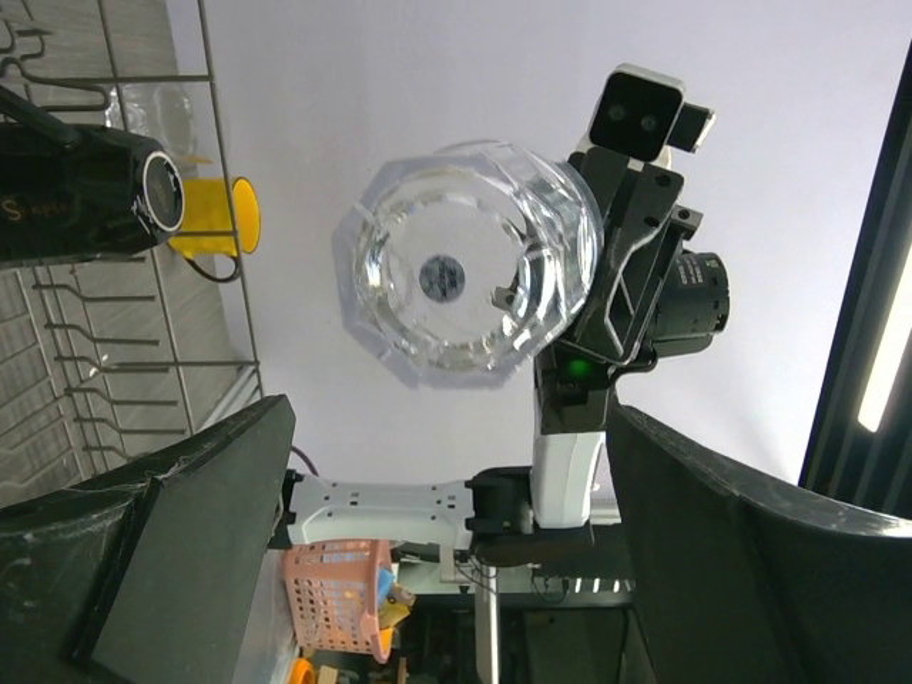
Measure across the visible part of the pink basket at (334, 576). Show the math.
True size ≈ 17.0 cm
Edge pixels: (289, 601), (378, 601)
Size in pixels = 378 − 289 = 89 px
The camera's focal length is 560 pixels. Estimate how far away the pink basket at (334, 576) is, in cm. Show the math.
Distance = focal length × true size ÷ size in pixels = 560 × 17.0 ÷ 89 = 107.0 cm
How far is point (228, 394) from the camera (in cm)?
79.6
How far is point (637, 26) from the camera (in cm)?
69.6
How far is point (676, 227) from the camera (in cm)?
29.5
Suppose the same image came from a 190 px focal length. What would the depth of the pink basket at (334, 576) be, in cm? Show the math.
Distance = focal length × true size ÷ size in pixels = 190 × 17.0 ÷ 89 = 36.3 cm
